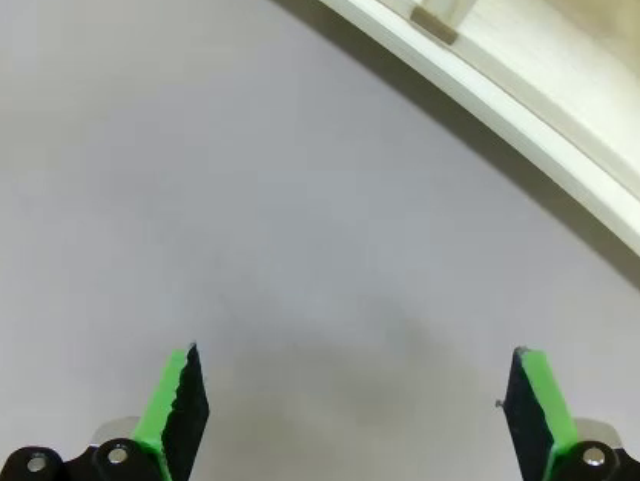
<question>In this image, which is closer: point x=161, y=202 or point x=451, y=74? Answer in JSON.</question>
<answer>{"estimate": "point x=451, y=74"}</answer>
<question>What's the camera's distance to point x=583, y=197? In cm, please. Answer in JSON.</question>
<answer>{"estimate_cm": 22.5}</answer>
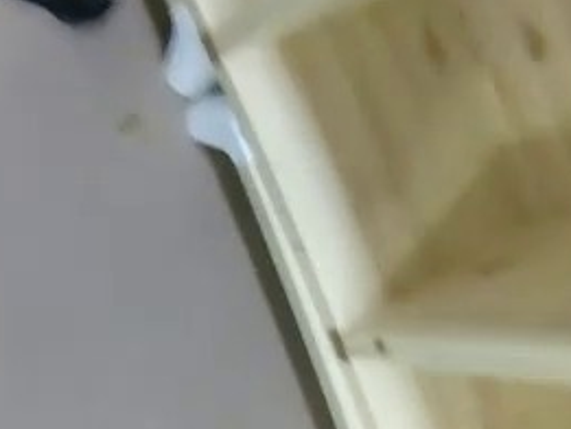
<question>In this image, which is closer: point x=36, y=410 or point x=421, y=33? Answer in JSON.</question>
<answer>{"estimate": "point x=36, y=410"}</answer>
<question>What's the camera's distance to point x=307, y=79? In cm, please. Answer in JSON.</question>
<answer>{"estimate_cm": 46.9}</answer>
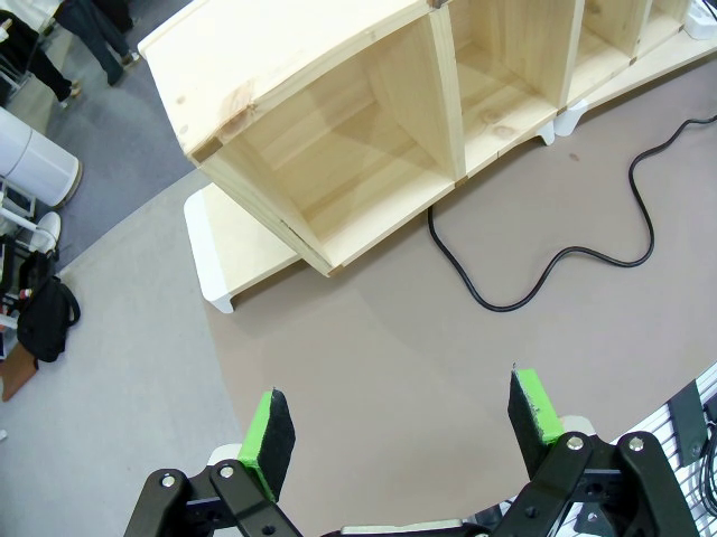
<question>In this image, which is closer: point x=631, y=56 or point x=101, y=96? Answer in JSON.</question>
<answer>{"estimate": "point x=631, y=56"}</answer>
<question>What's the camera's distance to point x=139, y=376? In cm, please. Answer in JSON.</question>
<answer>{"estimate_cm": 145.5}</answer>
